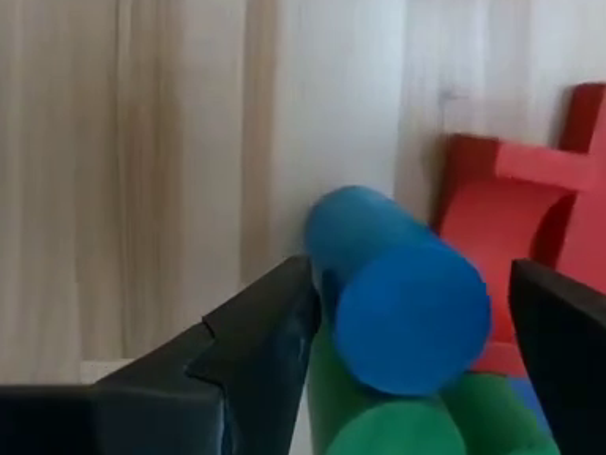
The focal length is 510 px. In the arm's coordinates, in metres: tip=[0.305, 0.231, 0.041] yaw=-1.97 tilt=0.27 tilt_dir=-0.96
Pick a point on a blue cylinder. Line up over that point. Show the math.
Blue cylinder: pixel (403, 289)
Spot straight below the gripper: (416, 278)
Offset right in the image ≈ -0.007 m
Offset up in the image ≈ 0.003 m
Image right, in the arm's axes = (cos(yaw), sin(yaw)) = (cos(-1.97), sin(-1.97)) = (-0.389, -0.921)
Image up, in the arm's axes = (-sin(yaw), cos(yaw)) = (0.921, -0.389)
Move = offset right × image right + offset up × image up = -0.007 × (-0.389, -0.921) + 0.003 × (0.921, -0.389) = (0.005, 0.005) m
Goal = tip + move = (0.305, 0.231) + (0.005, 0.005) = (0.310, 0.236) m
Length of the move = √(0.005² + 0.005²) = 0.007 m
Lined up already (within 0.02 m)? 0.007 < 0.02, so yes
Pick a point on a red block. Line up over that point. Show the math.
Red block: pixel (543, 204)
Spot straight below the gripper: (416, 278)
Offset right in the image ≈ 0.045 m
Offset up in the image ≈ 0.009 m
Image right, in the arm's axes = (cos(yaw), sin(yaw)) = (cos(-1.97), sin(-1.97)) = (-0.389, -0.921)
Image up, in the arm's axes = (-sin(yaw), cos(yaw)) = (0.921, -0.389)
Move = offset right × image right + offset up × image up = 0.045 × (-0.389, -0.921) + 0.009 × (0.921, -0.389) = (-0.009, -0.045) m
Goal = tip + move = (0.305, 0.231) + (-0.009, -0.045) = (0.296, 0.186) m
Length of the move = √((-0.009)² + (-0.045)²) = 0.046 m
Lined up already (within 0.02 m)? 0.046 ≥ 0.02, so no
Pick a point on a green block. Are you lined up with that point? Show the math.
Green block: pixel (379, 433)
Spot straight below the gripper: (416, 278)
Offset right in the image ≈ -0.011 m
Offset up in the image ≈ -0.024 m
Image right, in the arm's axes = (cos(yaw), sin(yaw)) = (cos(-1.97), sin(-1.97)) = (-0.389, -0.921)
Image up, in the arm's axes = (-sin(yaw), cos(yaw)) = (0.921, -0.389)
Move = offset right × image right + offset up × image up = -0.011 × (-0.389, -0.921) + (-0.024) × (0.921, -0.389) = (-0.018, 0.019) m
Goal = tip + move = (0.305, 0.231) + (-0.018, 0.019) = (0.287, 0.250) m
Length of the move = √((-0.018)² + 0.019²) = 0.026 m
Lined up (within 0.02 m)? 0.026 ≥ 0.02, so no
